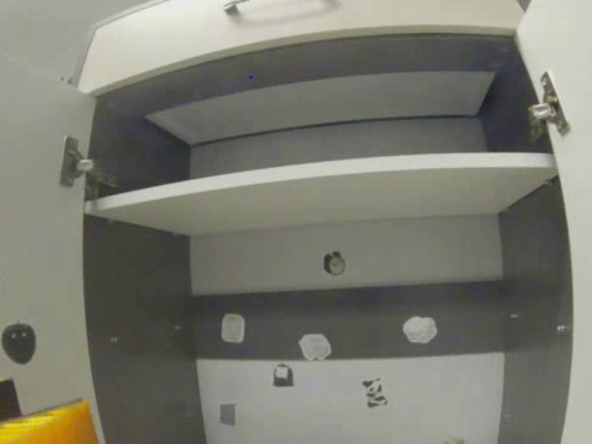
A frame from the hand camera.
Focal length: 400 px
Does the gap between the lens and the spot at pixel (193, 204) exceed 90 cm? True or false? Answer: false
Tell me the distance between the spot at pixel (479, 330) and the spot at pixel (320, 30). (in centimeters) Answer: 47.5 cm
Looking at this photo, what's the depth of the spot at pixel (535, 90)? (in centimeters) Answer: 30.8 cm
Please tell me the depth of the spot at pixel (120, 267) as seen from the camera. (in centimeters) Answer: 42.2 cm
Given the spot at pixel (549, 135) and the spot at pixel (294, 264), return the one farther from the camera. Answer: the spot at pixel (294, 264)
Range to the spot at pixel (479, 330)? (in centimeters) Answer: 49.5 cm
